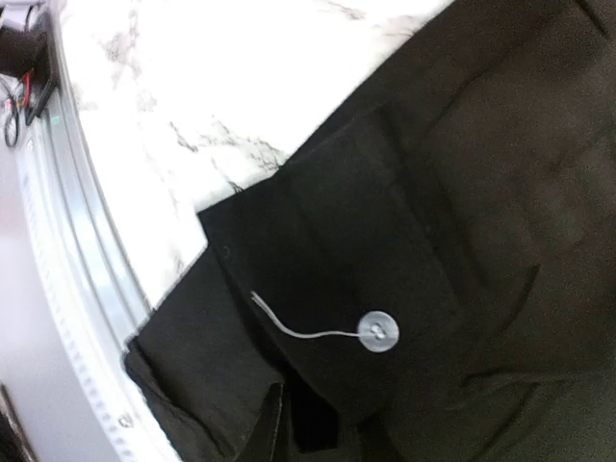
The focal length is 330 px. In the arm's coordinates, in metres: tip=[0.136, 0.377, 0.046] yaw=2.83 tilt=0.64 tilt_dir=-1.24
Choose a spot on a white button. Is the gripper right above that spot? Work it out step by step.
White button: at (377, 331)
Where the gripper would land: (332, 368)
Error right in the picture: about 0.017 m
Error up in the picture: about 0.016 m
Picture right, in the arm's axes = (cos(yaw), sin(yaw)) = (cos(2.83), sin(2.83)) = (-0.952, 0.307)
Picture up, in the arm's axes = (-sin(yaw), cos(yaw)) = (-0.307, -0.952)
Move = error right * picture right + error up * picture up = 0.017 * (-0.952, 0.307) + 0.016 * (-0.307, -0.952) = (-0.021, -0.010) m
Target = tip + move = (0.136, 0.377) + (-0.021, -0.010) = (0.115, 0.367) m
Distance to move = sqrt((-0.021)^2 + (-0.010)^2) = 0.023 m
Lined up (within 0.02 m)? 0.023 >= 0.02, so no
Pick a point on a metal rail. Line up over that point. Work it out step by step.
Metal rail: at (67, 289)
Where the gripper would land: (332, 368)
Error right in the picture: about -0.213 m
Error up in the picture: about 0.013 m
Picture right, in the arm's axes = (cos(yaw), sin(yaw)) = (cos(2.83), sin(2.83)) = (-0.952, 0.307)
Picture up, in the arm's axes = (-sin(yaw), cos(yaw)) = (-0.307, -0.952)
Move = error right * picture right + error up * picture up = -0.213 * (-0.952, 0.307) + 0.013 * (-0.307, -0.952) = (0.199, -0.078) m
Target = tip + move = (0.136, 0.377) + (0.199, -0.078) = (0.335, 0.299) m
Distance to move = sqrt(0.199^2 + (-0.078)^2) = 0.214 m
Lined up to begin with (within 0.02 m)? 0.214 >= 0.02, so no
